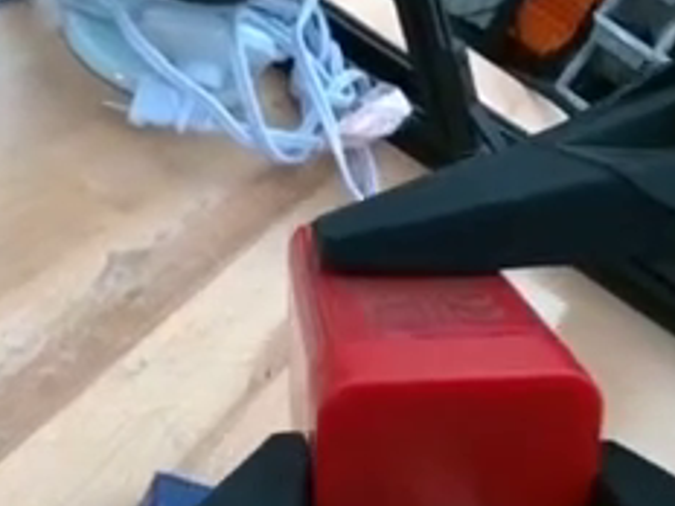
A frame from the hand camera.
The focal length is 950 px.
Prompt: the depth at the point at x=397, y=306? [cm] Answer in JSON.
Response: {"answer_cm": 10.5}

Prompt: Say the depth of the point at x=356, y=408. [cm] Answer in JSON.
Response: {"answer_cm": 8.7}

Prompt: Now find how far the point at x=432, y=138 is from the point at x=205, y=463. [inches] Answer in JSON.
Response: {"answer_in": 10.4}

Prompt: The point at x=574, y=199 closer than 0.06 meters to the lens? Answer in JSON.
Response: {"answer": false}

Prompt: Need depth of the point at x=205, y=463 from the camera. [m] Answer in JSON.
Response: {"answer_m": 0.318}

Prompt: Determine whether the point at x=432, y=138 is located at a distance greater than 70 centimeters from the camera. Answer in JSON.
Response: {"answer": false}

